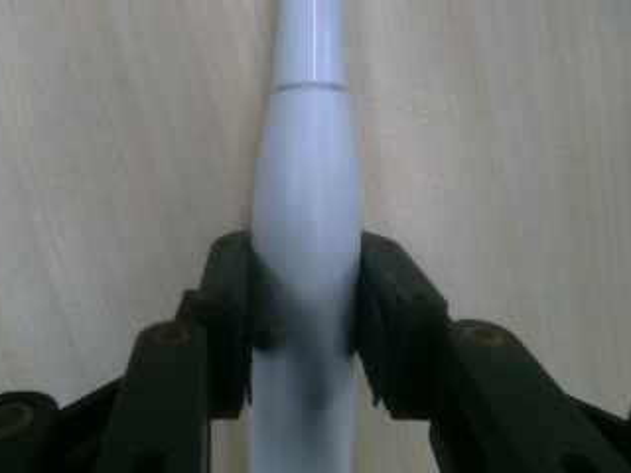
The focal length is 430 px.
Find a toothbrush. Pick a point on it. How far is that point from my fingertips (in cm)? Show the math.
Where the fingertips would meet: pixel (295, 261), depth ≈ 11.2 cm
Toothbrush: pixel (308, 178), depth ≈ 8.1 cm
Forward = object depth - fingertip depth = 8.1 - 11.2 = -3.1 cm
Right of the fingertips ≈ 0.0 cm
Down from the fingertips ≈ -1.7 cm
Distance = √(forward² + right² + down²) = √((-3.1)² + 0.0² + (-1.7)²) = 3.5 cm
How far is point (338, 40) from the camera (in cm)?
8.2
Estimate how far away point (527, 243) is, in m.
0.115
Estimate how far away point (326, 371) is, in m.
0.087
